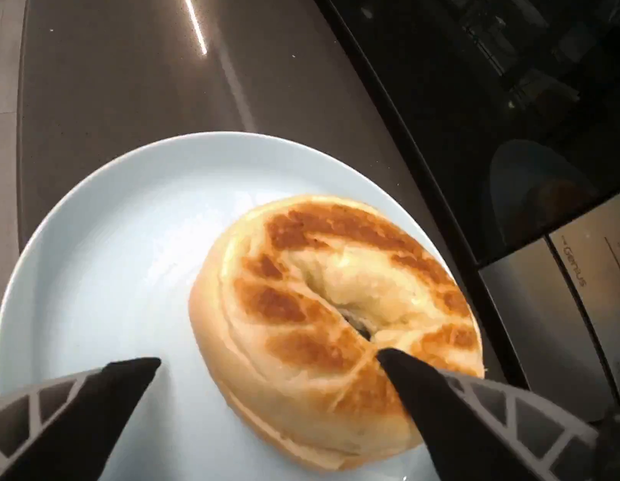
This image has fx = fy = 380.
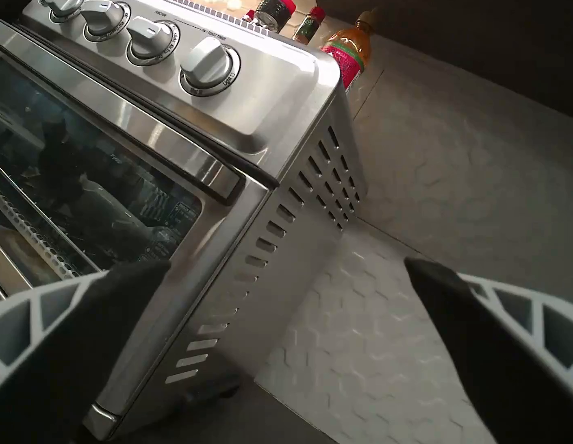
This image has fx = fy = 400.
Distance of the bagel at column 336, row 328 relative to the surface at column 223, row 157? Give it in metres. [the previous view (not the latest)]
~0.095 m
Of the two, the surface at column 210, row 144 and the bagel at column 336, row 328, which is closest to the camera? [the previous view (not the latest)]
the bagel at column 336, row 328
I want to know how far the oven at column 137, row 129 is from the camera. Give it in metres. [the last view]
~0.267 m
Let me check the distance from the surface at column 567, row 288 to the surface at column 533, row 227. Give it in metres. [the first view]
~0.031 m
